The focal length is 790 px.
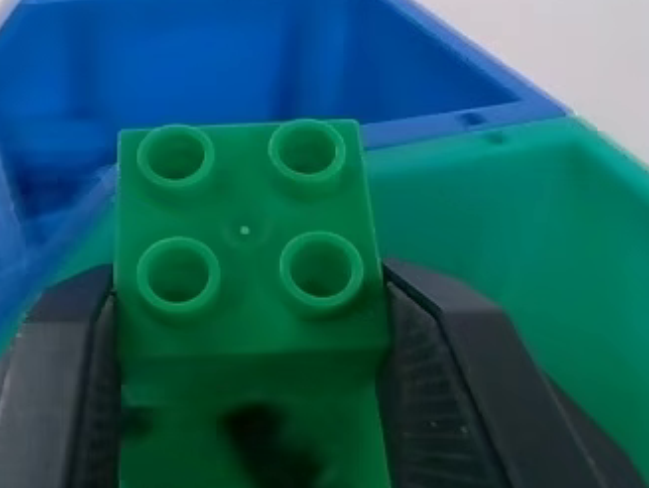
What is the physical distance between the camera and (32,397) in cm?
6.6

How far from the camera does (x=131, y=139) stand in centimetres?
9.9

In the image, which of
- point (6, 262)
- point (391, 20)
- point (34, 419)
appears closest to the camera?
point (34, 419)

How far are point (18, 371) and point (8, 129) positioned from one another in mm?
217

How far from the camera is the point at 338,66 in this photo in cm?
32.1

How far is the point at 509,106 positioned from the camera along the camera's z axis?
238 millimetres

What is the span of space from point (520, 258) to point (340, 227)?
5.99 inches

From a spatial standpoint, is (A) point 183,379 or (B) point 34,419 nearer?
(B) point 34,419

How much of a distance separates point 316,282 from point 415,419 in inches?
0.85

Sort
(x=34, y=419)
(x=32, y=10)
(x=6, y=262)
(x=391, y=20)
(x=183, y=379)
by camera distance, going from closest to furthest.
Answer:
(x=34, y=419)
(x=183, y=379)
(x=6, y=262)
(x=32, y=10)
(x=391, y=20)

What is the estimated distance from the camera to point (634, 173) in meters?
0.222

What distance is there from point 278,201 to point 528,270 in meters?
0.155

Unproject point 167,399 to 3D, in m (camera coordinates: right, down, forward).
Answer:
(-0.019, 0.019, 0.095)

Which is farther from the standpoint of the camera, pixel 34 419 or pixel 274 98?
pixel 274 98

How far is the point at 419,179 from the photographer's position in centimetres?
20.7

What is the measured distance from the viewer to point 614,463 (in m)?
0.066

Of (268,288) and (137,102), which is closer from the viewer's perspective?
(268,288)

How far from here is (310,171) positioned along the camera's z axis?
0.102 metres

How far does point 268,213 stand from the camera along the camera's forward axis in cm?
9.7

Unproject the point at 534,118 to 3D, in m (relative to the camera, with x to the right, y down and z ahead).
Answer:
(0.059, -0.036, 0.235)

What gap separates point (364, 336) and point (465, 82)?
7.46 inches

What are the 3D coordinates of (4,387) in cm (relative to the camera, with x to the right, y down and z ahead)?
(-2.8, 1.3, 6.7)
